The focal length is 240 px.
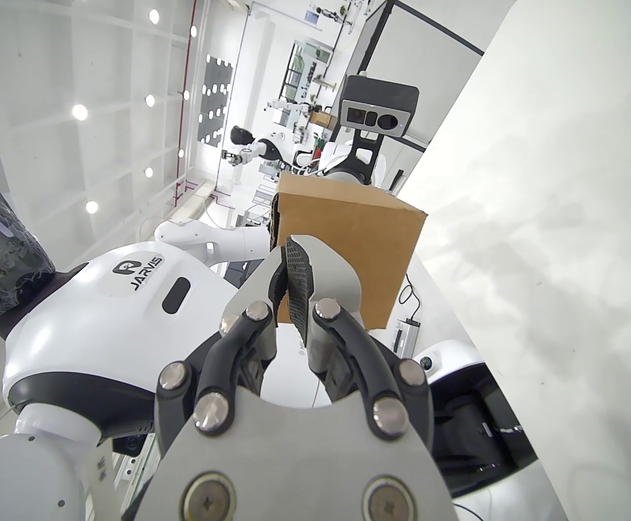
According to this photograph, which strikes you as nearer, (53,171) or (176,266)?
(176,266)

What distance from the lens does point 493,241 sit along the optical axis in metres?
0.396

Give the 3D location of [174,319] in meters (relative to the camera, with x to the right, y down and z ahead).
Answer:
(-0.180, 0.093, 0.323)

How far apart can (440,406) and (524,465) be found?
31.9 cm

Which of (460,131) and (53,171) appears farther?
(53,171)

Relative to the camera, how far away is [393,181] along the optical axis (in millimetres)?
1080

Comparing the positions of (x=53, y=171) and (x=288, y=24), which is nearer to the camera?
(x=53, y=171)

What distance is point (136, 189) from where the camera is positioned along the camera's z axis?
505.8 cm

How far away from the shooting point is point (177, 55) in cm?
517.0

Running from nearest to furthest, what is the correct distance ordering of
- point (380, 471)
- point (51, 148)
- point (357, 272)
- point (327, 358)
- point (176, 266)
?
point (380, 471)
point (327, 358)
point (357, 272)
point (176, 266)
point (51, 148)

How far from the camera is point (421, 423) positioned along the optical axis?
63 mm

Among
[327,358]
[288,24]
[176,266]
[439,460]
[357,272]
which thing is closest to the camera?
[327,358]

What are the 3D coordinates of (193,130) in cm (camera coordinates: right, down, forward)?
(-294.5, -317.7, 617.8)

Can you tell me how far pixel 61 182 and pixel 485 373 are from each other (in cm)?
526.2

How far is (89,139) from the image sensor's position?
3.689m

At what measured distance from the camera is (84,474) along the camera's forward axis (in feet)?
0.764

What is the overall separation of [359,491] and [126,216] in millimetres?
6257

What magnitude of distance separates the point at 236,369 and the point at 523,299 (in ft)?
1.378

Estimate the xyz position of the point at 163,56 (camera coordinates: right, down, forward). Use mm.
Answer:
(-2998, -4129, 4767)

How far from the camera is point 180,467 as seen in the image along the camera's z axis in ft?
0.158

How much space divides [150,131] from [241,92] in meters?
2.550

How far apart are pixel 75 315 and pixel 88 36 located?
17.132ft

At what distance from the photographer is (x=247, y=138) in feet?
6.924
